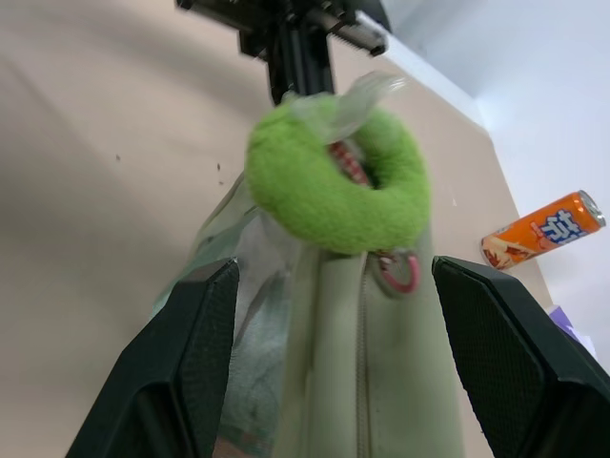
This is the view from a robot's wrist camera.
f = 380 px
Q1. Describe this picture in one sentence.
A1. A fuzzy green ring and a pale green zipped item sit between two black gripper fingers, with a black device behind them and an orange can off to the right.

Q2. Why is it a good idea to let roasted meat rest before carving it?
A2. Resting helps the meat hold on to its juices when it is cut.

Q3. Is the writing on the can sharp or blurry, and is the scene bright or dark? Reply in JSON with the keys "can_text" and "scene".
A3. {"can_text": "blurry", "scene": "bright"}

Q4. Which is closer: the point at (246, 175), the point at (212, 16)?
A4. The point at (246, 175)

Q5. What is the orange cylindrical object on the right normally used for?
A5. Holding a drink

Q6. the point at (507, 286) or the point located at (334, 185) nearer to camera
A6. The point at (507, 286)

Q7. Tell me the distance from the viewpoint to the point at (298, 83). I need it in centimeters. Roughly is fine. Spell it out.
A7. Seventeen centimetres

